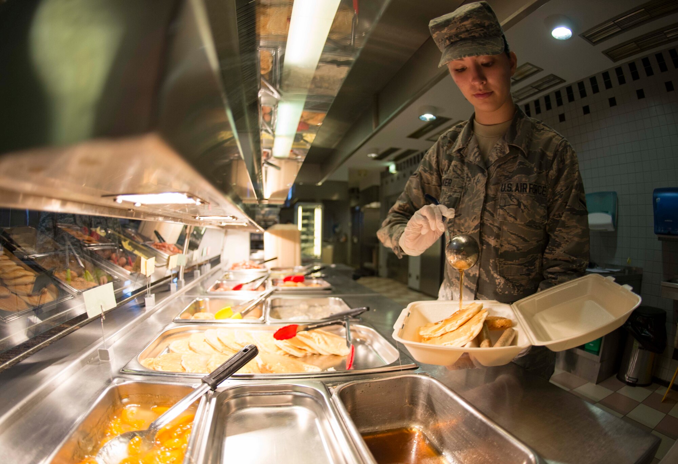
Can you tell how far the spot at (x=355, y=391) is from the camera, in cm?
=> 57.2
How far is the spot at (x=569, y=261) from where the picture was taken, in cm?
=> 69.9
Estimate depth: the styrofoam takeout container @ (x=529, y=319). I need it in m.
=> 0.565
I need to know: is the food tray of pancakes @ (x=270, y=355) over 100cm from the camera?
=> no
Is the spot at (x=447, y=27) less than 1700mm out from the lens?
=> yes
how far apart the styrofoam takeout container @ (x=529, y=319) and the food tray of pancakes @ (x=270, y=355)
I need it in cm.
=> 45.6
